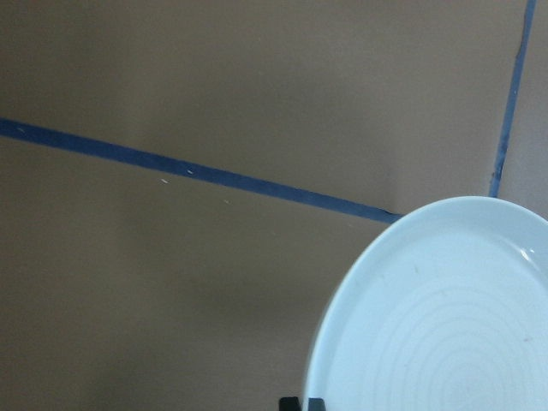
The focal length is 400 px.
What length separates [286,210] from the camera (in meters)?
0.277

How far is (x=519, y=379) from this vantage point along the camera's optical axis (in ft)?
0.668

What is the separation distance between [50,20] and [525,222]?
0.277 m

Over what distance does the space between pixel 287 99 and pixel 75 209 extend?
151mm

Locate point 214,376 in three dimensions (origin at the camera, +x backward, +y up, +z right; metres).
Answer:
(-0.267, -0.113, -0.040)

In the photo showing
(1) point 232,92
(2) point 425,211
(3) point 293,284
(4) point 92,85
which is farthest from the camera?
(3) point 293,284

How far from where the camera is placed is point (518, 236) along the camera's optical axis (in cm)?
20.6

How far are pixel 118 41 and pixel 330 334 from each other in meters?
0.202

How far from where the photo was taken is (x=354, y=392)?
0.176 m

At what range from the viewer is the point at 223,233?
263mm

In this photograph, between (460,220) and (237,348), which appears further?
(237,348)

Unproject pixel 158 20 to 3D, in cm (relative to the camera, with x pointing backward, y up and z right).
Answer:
(-24.1, 11.4, -7.0)

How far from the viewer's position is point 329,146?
0.285 meters

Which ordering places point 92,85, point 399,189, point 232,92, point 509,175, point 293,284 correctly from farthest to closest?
point 509,175
point 399,189
point 293,284
point 232,92
point 92,85

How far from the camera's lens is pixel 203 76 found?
252mm

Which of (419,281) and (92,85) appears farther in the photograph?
(92,85)

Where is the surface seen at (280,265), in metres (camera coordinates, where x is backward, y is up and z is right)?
(-0.278, -0.040, 0.004)

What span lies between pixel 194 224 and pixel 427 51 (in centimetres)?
22.1

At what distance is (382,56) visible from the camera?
295mm

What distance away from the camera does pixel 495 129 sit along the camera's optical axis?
1.104 feet

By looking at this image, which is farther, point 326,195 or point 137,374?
point 326,195

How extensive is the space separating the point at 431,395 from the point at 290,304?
0.115 m

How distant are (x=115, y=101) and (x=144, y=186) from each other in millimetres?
53
